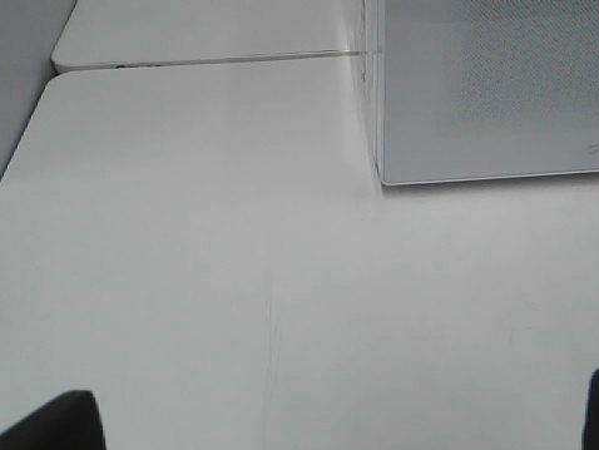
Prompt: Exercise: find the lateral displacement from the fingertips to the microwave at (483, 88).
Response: right: 0.105 m

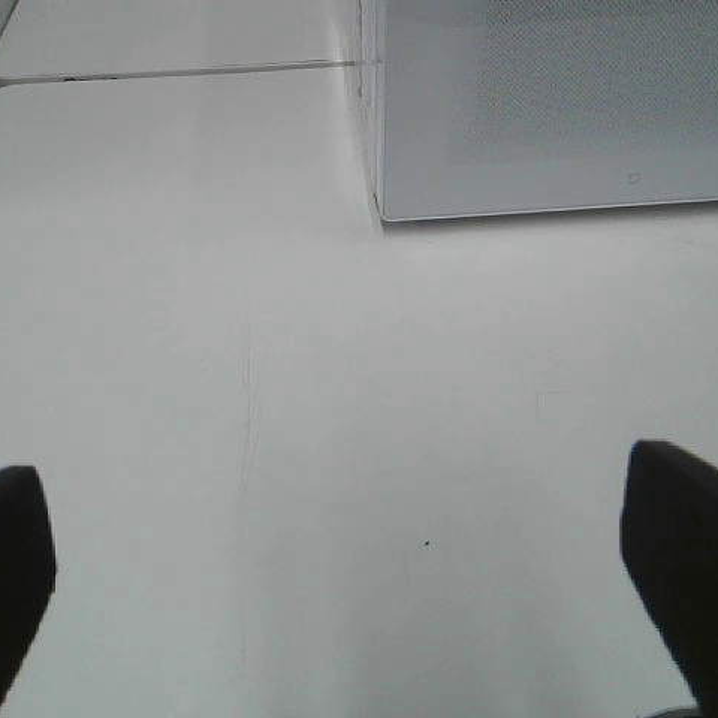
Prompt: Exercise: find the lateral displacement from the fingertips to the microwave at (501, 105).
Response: right: 0.105 m

